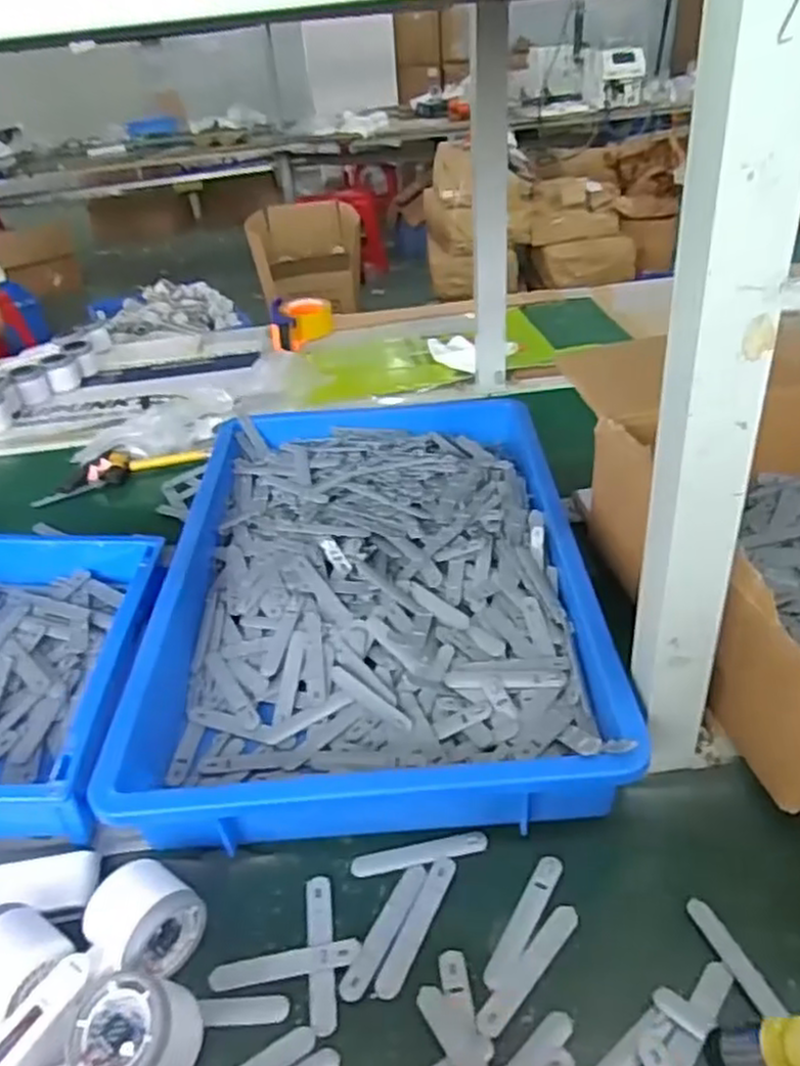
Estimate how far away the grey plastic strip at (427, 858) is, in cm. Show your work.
Edge pixels: (350, 870), (488, 840)
Actual size ≈ 10.0 cm
Size in the image = sqrt((488 - 350)^2 + (870 - 840)^2) = 141 px
Focal length ≈ 750 px
Depth = focal length * actual size / size in the image = 750 * 10.0 / 141 = 53.2 cm
